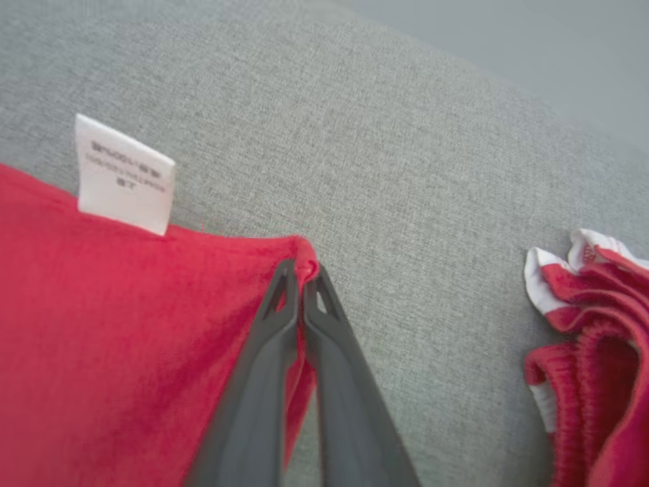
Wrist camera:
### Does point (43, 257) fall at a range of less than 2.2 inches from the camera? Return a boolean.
false

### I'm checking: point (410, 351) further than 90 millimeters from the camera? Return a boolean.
true

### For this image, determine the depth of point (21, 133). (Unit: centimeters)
11.2 centimeters

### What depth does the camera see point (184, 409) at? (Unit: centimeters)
9.6 centimeters

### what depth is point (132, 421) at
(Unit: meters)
0.091 meters

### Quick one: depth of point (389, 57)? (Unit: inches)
7.6 inches

